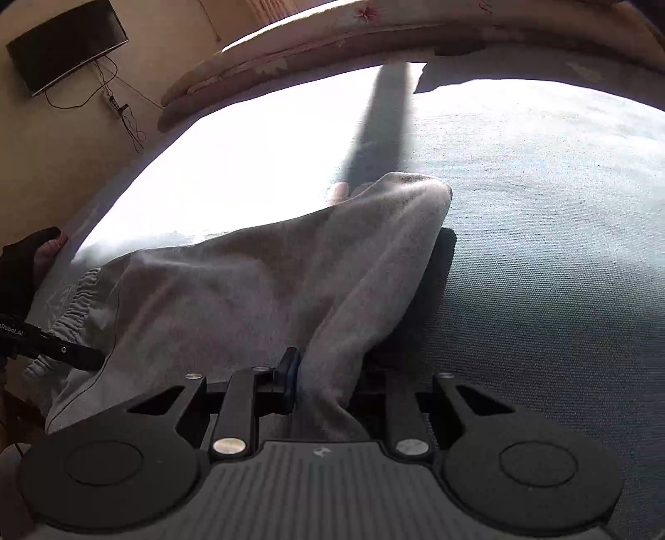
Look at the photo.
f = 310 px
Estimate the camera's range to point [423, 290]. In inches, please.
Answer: 7
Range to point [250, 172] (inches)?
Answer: 14
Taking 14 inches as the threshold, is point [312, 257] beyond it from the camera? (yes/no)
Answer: no
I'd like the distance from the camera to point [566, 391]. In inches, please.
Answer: 4
